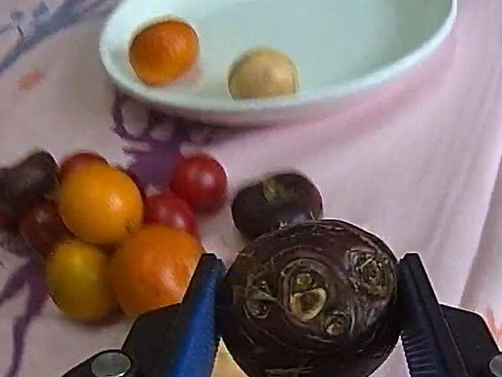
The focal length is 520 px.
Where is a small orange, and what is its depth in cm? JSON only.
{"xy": [165, 46], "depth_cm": 31.7}
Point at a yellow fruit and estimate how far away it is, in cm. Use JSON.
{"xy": [77, 268], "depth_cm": 20.4}
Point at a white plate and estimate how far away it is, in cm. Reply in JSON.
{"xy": [358, 12], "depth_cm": 39.6}
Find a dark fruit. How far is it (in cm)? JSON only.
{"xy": [306, 302], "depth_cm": 10.7}
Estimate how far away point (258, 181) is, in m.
0.26
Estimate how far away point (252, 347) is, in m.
0.10
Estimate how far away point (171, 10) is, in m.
0.42
